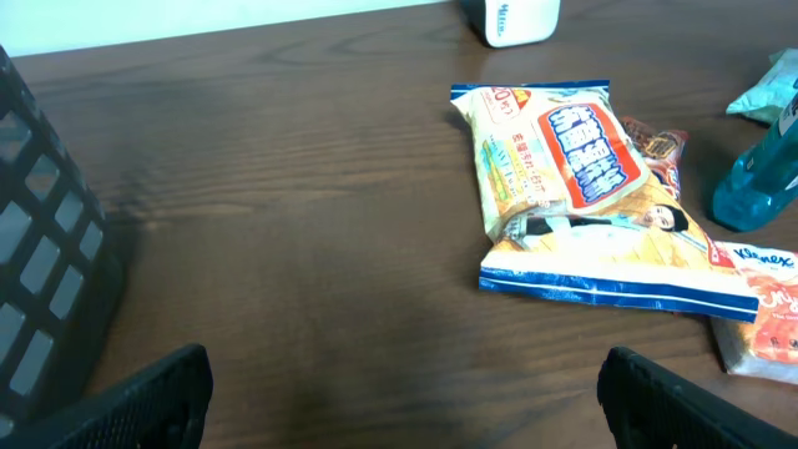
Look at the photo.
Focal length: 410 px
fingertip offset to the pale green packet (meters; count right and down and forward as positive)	(0.304, -0.015, 0.280)
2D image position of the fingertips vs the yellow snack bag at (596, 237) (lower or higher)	lower
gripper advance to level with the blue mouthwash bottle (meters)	0.174
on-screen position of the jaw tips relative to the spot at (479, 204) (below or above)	below
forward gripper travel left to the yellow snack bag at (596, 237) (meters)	0.114
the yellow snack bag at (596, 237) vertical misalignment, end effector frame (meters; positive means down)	0.025
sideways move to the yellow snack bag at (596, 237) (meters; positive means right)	0.101
